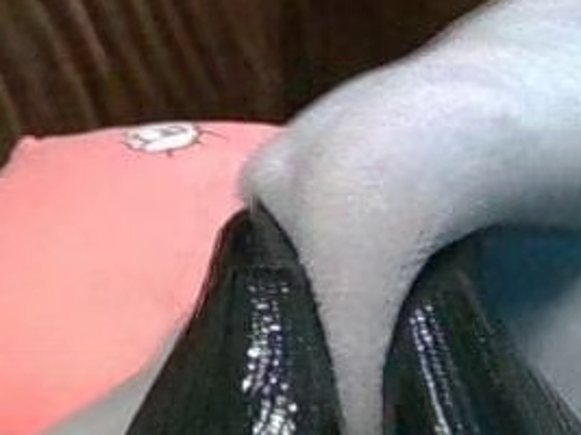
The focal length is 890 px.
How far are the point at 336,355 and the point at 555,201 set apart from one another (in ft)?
0.104

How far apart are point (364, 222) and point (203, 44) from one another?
30.06 inches

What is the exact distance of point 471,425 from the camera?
2.60 inches

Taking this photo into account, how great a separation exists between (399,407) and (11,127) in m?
0.774

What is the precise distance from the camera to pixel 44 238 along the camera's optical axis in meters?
0.617

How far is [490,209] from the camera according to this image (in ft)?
0.268

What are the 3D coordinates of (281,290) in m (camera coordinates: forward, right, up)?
(0.073, -0.001, -0.006)

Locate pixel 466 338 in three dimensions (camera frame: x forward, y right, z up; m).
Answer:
(0.071, 0.014, -0.009)

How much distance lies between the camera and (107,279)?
0.568 metres

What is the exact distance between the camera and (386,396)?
0.071 metres

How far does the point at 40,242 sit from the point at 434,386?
22.64 inches

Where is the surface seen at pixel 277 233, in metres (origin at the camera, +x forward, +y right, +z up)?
(0.079, -0.001, -0.001)

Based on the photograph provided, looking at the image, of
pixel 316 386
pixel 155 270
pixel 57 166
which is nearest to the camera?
pixel 316 386

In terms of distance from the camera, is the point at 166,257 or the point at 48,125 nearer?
the point at 166,257

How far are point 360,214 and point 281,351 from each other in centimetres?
1.4

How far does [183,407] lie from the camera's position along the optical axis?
6.7cm

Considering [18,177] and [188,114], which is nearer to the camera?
[18,177]

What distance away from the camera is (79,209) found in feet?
2.087

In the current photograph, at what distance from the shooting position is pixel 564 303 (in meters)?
0.099

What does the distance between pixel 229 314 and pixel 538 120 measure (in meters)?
0.040

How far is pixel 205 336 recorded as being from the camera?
0.071 m

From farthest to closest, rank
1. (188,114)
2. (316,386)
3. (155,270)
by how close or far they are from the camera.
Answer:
(188,114) → (155,270) → (316,386)
